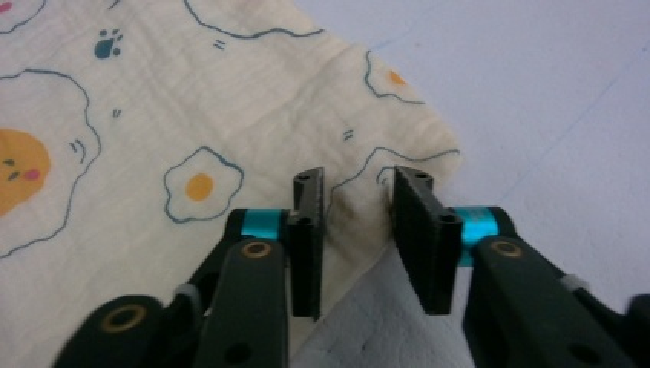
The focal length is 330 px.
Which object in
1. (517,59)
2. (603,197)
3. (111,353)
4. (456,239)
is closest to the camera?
(111,353)

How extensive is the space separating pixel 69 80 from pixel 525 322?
176 millimetres

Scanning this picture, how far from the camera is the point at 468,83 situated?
0.417 ft

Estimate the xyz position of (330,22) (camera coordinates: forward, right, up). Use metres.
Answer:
(0.142, 0.003, 0.069)

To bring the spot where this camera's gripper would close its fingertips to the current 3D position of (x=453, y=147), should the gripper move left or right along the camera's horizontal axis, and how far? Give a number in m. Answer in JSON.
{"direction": "right", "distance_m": 0.036}

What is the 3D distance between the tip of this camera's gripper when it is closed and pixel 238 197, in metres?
0.04

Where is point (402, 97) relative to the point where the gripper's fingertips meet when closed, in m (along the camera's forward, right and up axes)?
(0.003, 0.018, 0.036)

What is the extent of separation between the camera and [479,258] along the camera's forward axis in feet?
0.22

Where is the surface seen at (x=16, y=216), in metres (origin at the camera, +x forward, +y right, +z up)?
(0.118, -0.110, -0.012)

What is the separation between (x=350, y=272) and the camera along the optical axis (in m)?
0.10

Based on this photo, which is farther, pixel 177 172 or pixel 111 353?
pixel 177 172

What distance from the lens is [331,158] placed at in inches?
4.02

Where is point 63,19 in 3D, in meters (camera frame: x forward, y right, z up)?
(0.152, -0.120, 0.075)

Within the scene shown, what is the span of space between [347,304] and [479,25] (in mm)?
122

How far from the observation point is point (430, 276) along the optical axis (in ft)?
0.23

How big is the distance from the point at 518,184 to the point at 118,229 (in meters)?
0.14

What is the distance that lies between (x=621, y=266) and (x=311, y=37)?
13.5cm

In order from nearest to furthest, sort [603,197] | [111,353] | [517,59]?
[111,353]
[603,197]
[517,59]

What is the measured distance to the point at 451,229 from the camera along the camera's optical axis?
68mm

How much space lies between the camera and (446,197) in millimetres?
110

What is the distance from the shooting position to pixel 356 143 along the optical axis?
0.10m

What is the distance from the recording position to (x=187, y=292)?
6.3 cm

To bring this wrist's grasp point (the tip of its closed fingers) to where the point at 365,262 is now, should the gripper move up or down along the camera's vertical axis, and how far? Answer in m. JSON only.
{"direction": "down", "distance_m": 0.018}

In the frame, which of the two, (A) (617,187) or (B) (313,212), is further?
(A) (617,187)

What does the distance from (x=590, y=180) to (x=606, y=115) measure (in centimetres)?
2.7

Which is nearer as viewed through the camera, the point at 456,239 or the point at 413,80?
the point at 456,239

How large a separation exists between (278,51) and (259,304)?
112mm
